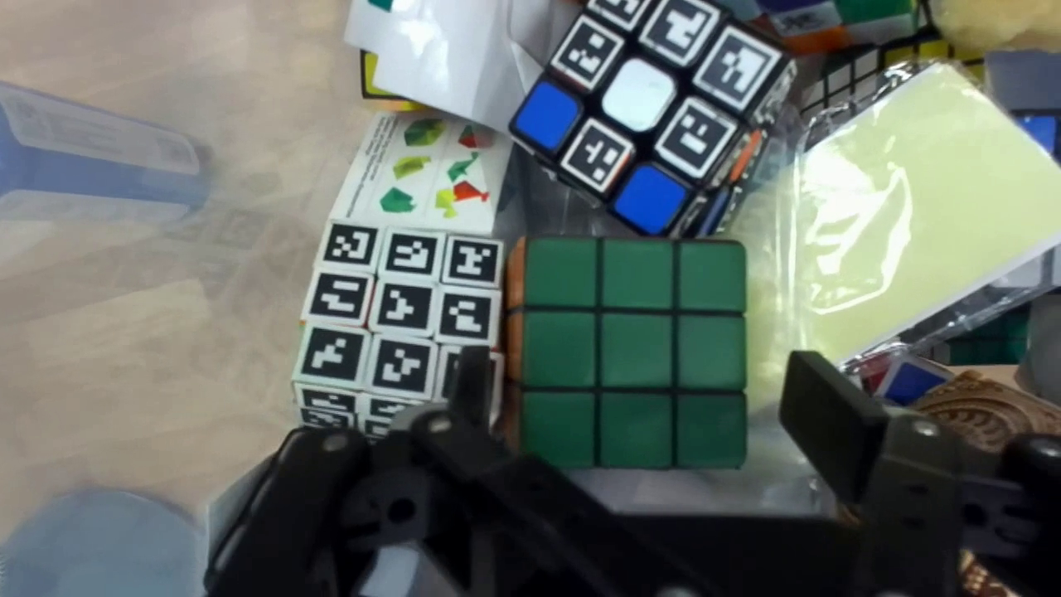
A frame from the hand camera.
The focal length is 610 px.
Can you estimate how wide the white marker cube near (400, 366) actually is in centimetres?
1.9 centimeters
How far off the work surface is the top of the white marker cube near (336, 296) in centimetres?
16.4 centimeters
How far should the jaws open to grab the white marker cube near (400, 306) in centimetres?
1.9 centimeters
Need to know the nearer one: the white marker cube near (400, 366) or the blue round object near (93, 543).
The white marker cube
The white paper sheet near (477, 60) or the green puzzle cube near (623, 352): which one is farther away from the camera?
The white paper sheet
